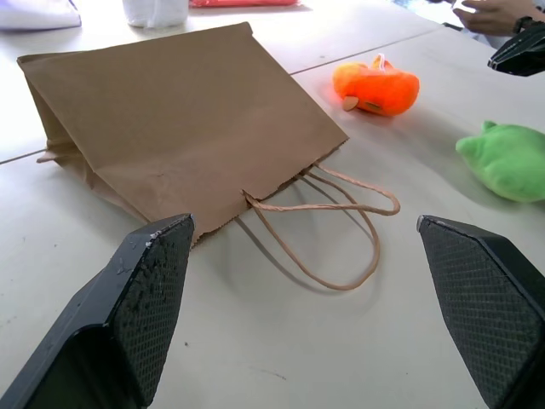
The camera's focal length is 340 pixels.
depth of pixel 337,83	14.8 inches
pixel 396,129 camera depth	14.4 inches
depth to pixel 137,367	2.5 inches
